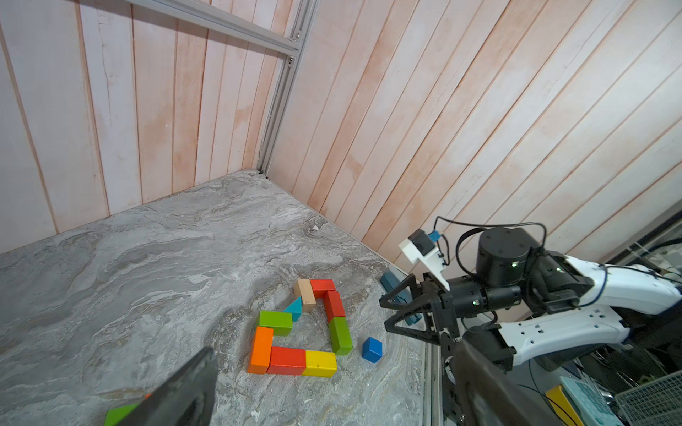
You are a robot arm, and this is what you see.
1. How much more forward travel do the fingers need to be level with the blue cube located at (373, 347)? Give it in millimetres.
Approx. 255 millimetres.
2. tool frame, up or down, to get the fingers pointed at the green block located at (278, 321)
It's down in the gripper's frame.
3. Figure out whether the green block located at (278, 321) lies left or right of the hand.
For the green block located at (278, 321), it's left.
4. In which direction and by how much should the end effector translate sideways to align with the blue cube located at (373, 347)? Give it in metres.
0.077 metres to the right, roughly.
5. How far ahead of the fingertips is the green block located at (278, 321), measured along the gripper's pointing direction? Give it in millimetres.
Roughly 241 millimetres.
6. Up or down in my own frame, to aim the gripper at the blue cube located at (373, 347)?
The gripper should go down.
